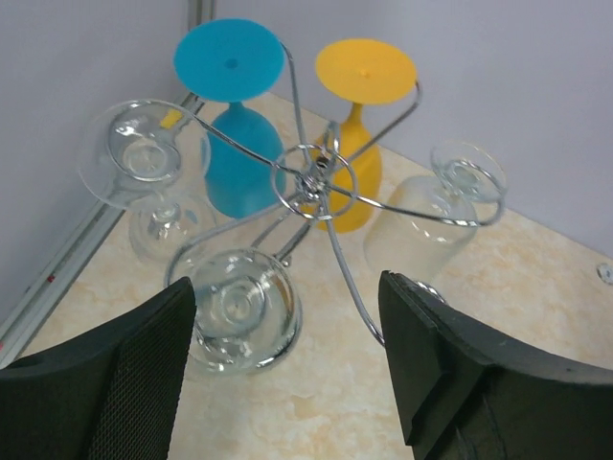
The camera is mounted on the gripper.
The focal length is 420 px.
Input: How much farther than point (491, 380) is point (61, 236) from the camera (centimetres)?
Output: 48.5
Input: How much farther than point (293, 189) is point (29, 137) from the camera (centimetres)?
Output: 13.8
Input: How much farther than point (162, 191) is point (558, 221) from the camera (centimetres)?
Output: 52.5
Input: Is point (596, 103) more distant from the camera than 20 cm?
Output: Yes.
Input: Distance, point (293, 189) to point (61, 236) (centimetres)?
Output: 43.7
